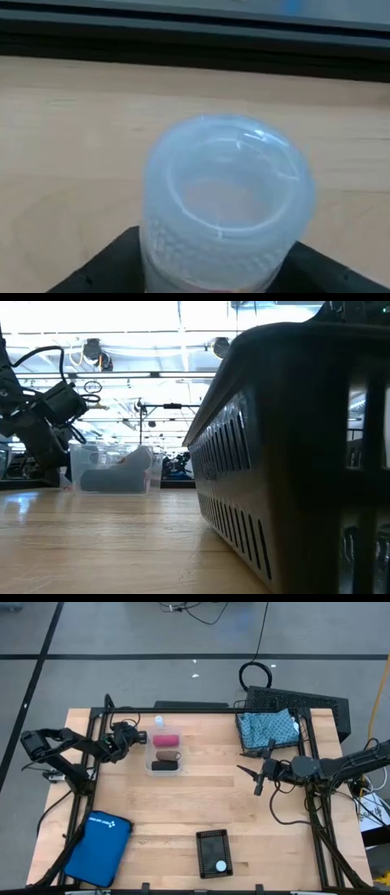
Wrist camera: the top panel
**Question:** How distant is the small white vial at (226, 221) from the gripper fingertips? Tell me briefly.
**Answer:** The separation between the fingertips and the small white vial at (226, 221) measures 0.038 m.

